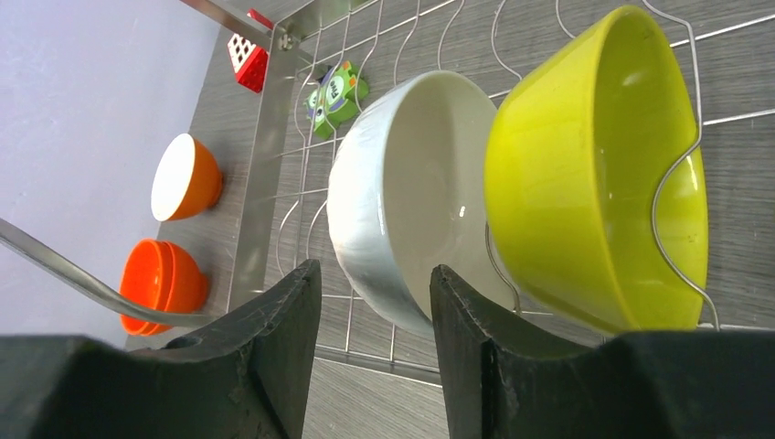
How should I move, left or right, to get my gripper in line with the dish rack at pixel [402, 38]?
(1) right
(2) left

(1)

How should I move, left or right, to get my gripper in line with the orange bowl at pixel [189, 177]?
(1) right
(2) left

(2)

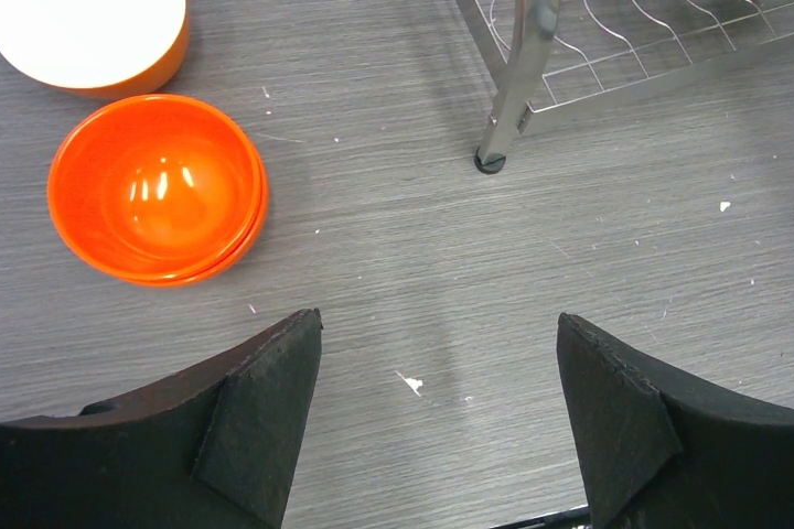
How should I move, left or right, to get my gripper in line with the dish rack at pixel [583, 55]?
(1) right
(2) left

(1)

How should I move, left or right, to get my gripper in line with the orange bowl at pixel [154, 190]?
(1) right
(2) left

(2)

